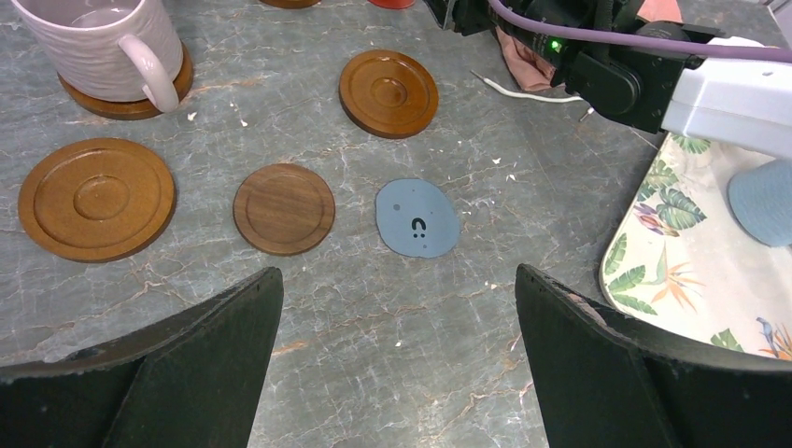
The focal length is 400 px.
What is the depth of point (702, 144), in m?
0.534
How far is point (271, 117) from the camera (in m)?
0.402
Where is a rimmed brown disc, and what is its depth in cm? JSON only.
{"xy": [386, 88], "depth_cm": 43.9}
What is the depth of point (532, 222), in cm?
43.3
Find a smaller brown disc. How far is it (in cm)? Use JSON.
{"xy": [284, 203], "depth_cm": 36.8}
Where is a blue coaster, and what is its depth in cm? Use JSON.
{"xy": [417, 217], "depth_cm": 40.0}
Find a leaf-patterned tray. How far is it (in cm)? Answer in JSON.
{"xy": [691, 275], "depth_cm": 45.2}
